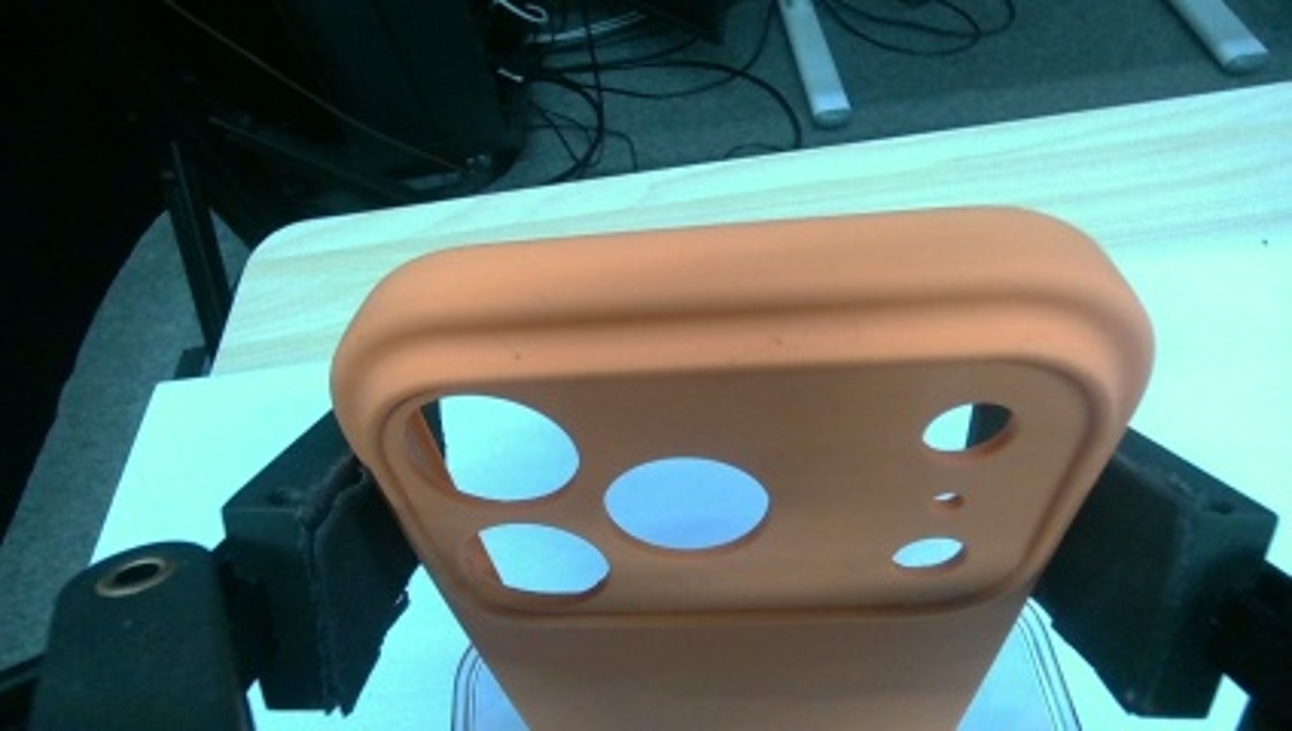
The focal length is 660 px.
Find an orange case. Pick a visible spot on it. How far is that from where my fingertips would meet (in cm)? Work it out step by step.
Where the fingertips would meet: at (706, 403), depth ~ 11.2 cm
Orange case: at (766, 345), depth ~ 5.2 cm
Ahead = object depth - fingertip depth = 5.2 - 11.2 = -6.0 cm
Right of the fingertips ~ -0.1 cm
Down from the fingertips ~ -0.8 cm
Straight-line distance = sqrt(ahead**2 + right**2 + down**2) = sqrt((-6.0)**2 + (-0.1)**2 + (-0.8)**2) = 6.1 cm
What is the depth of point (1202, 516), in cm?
6.1
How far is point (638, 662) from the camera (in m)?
0.09
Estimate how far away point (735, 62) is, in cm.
140.7
